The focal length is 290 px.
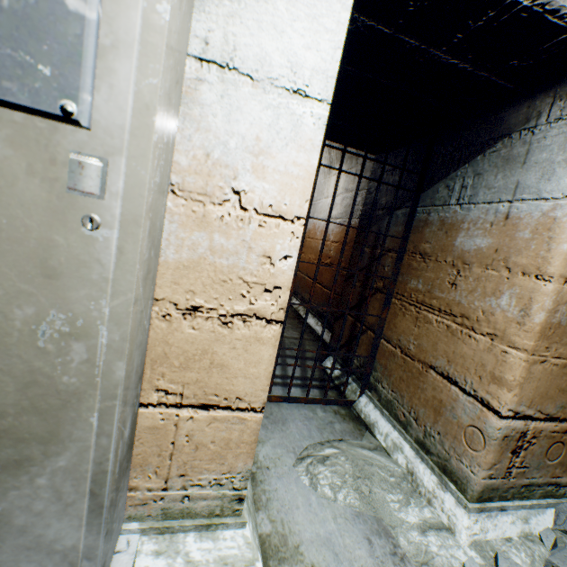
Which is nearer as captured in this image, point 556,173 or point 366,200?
point 556,173

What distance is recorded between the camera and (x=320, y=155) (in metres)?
1.84

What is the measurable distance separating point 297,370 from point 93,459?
2.25m

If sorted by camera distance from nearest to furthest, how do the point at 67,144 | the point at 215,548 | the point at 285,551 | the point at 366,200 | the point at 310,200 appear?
the point at 67,144 < the point at 215,548 < the point at 285,551 < the point at 310,200 < the point at 366,200

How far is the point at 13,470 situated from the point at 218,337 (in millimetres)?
510

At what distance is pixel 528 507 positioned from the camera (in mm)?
1435

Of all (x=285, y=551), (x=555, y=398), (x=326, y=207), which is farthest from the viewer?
(x=326, y=207)

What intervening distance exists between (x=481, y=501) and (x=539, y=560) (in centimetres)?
29

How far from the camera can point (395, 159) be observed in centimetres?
241

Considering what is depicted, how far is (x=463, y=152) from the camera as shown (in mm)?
1733

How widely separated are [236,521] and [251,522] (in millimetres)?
134

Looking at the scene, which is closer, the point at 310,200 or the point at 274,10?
the point at 274,10

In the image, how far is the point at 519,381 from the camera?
4.13ft

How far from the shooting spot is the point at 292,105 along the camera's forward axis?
0.82 m

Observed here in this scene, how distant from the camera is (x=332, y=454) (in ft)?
5.36

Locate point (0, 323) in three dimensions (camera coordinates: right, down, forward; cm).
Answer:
(-50, 7, 51)

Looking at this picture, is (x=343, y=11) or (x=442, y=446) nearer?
(x=343, y=11)

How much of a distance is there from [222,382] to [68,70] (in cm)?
83

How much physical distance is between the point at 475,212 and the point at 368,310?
3.62 ft

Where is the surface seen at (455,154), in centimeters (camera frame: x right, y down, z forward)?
(107, -80, 179)

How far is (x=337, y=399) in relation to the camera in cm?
222

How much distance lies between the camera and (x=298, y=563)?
1106 mm

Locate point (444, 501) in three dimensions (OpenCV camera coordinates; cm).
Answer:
(80, 109, 143)
